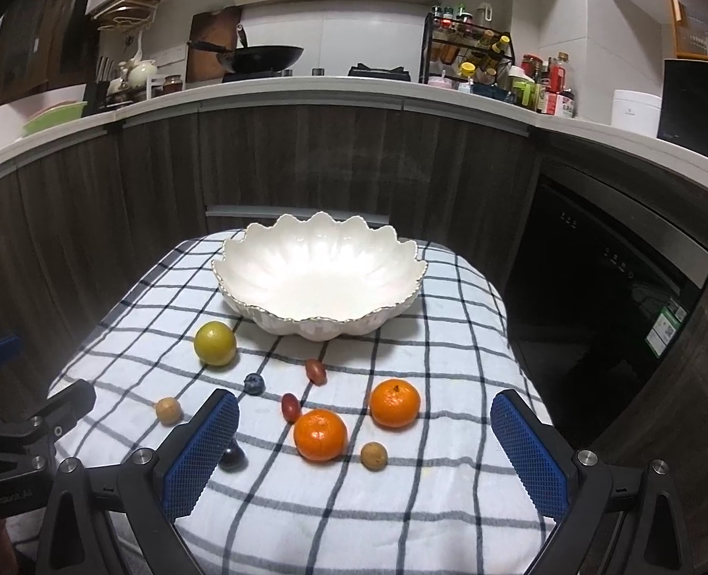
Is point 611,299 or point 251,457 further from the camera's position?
point 611,299

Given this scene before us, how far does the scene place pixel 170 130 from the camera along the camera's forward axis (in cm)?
74.5

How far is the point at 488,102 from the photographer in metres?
0.63

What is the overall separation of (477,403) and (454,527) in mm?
135

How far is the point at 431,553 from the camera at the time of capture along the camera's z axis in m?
0.16

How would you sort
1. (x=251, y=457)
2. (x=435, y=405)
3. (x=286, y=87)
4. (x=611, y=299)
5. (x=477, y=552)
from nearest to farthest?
1. (x=477, y=552)
2. (x=251, y=457)
3. (x=435, y=405)
4. (x=611, y=299)
5. (x=286, y=87)

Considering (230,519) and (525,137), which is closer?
(230,519)

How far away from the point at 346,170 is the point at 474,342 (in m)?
0.61

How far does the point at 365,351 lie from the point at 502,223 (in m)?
0.70

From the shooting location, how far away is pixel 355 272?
1.603 feet

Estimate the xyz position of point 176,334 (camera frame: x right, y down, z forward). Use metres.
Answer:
(-0.229, 0.058, 0.344)

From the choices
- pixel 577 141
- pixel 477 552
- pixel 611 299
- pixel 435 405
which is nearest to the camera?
pixel 477 552

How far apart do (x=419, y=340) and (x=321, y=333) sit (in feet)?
0.42

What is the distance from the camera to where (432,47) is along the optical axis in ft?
2.89

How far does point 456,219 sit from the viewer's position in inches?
33.25

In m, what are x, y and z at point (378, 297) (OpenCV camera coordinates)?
(0.034, 0.014, 0.431)

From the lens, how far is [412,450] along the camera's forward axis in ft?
0.79

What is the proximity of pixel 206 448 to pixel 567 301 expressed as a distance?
0.71 meters

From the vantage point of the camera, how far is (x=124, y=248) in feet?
3.04

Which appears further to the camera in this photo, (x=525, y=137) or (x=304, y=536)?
(x=525, y=137)

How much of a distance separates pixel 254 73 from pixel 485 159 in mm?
814

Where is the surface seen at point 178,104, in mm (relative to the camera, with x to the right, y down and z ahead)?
(-533, -560, 698)

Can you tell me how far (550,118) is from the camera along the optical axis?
22.10 inches
